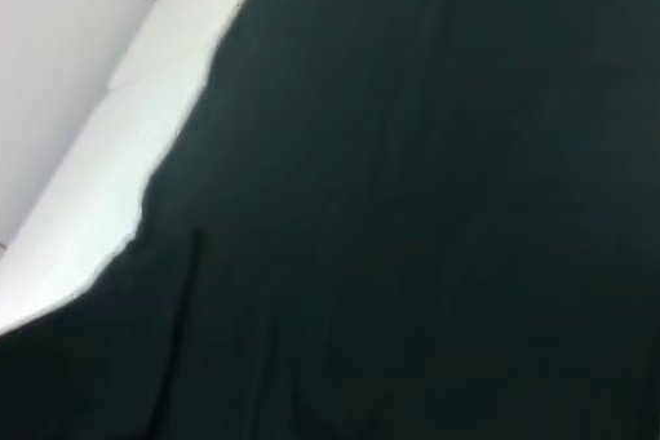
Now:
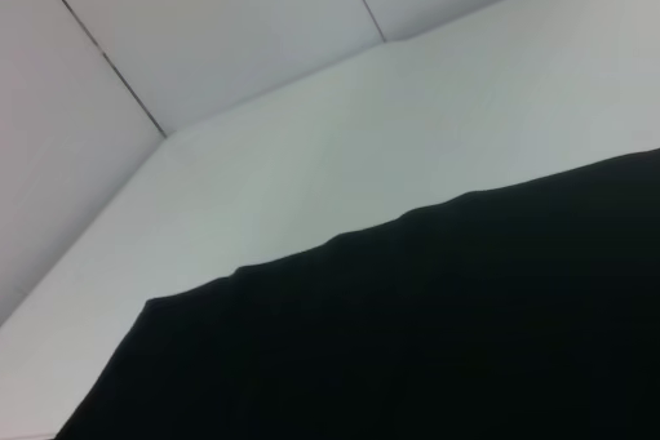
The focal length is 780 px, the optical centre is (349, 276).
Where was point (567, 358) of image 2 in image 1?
out of view
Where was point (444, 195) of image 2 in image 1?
out of view
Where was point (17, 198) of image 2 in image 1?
out of view
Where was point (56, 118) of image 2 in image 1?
out of view
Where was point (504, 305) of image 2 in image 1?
out of view
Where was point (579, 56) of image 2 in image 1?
out of view
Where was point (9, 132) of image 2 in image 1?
out of view
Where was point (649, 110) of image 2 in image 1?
out of view
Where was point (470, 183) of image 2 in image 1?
out of view
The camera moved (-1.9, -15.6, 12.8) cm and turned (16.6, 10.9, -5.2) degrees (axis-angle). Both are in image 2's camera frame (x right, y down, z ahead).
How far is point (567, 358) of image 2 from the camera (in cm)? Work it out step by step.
Match in image 1: out of view, so can't triangulate
Estimated depth ~ 40.2 cm
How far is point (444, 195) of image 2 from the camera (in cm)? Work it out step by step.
Match in image 1: out of view, so can't triangulate
Estimated depth ~ 60.1 cm
